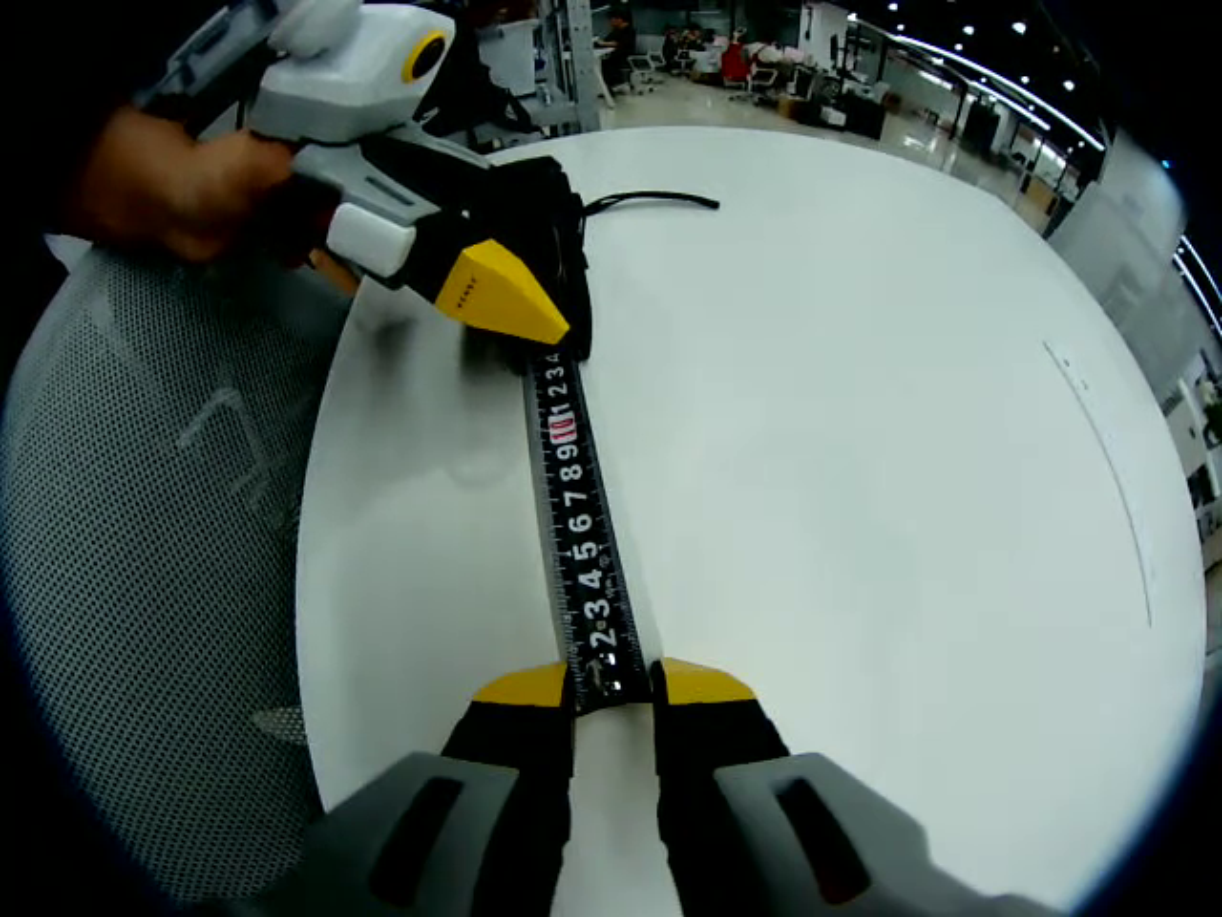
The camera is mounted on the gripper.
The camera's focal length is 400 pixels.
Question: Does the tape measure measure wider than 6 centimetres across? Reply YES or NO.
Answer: NO.

